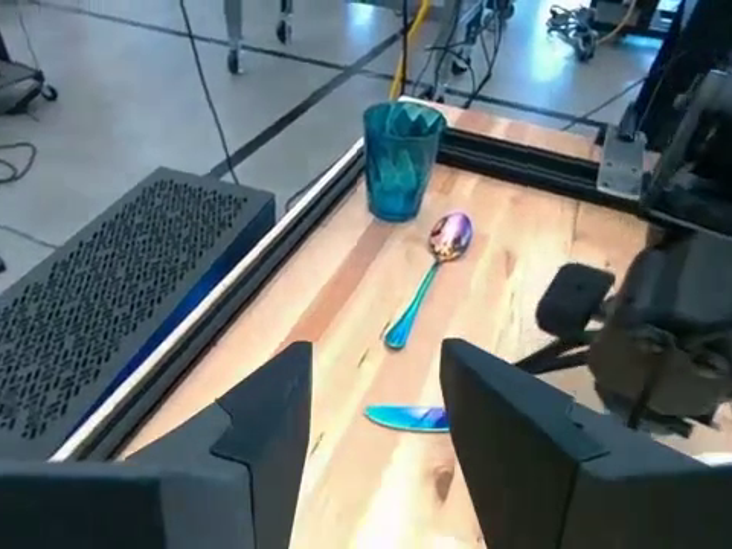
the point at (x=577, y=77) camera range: 9.5 ft
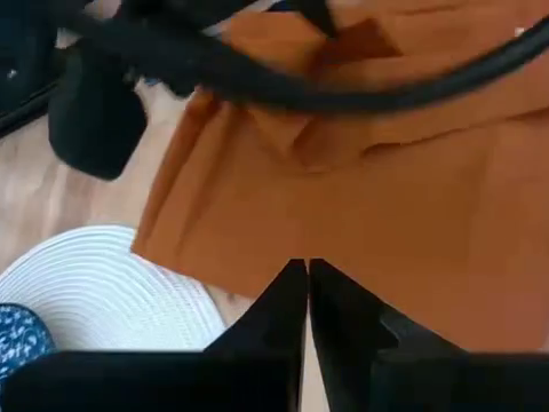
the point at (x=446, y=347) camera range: 0.2 ft
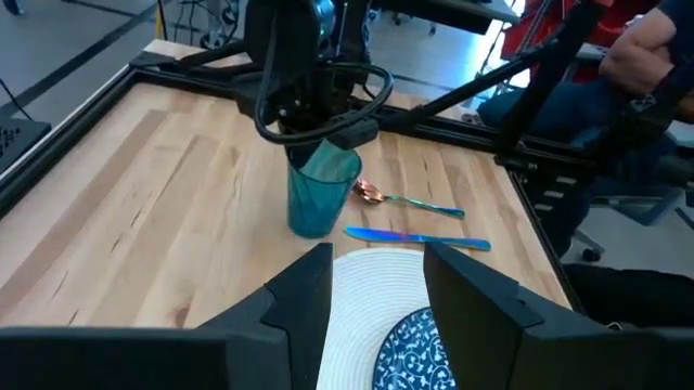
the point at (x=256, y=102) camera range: 1.0 ft
